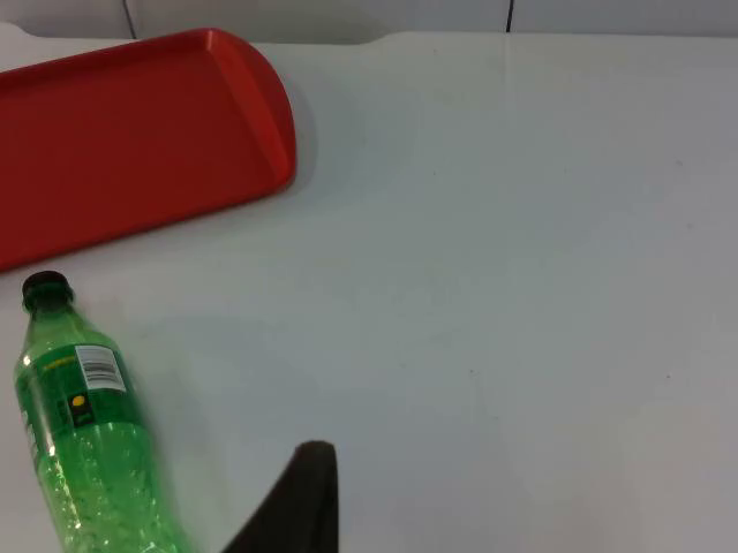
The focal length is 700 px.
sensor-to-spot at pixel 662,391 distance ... 45.5cm
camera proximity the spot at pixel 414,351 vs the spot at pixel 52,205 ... the spot at pixel 414,351
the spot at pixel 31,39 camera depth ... 73.6cm
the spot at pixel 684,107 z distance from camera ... 64.5cm
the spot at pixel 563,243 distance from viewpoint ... 53.9cm
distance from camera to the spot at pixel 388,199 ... 57.3cm
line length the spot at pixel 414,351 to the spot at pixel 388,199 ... 15.3cm
